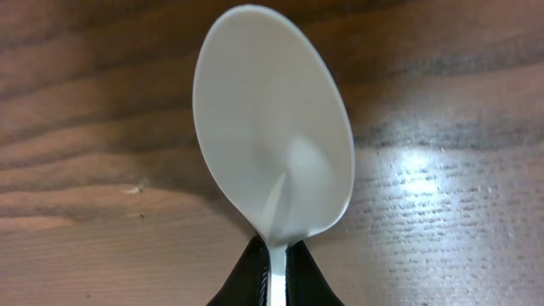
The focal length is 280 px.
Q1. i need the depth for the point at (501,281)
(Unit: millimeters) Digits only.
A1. 88

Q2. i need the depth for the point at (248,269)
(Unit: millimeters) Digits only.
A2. 68

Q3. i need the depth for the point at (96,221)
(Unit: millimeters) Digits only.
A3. 102

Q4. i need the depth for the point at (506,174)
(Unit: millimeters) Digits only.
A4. 67

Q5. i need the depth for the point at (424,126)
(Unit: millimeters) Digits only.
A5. 63

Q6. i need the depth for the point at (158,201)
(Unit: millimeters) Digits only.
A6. 91

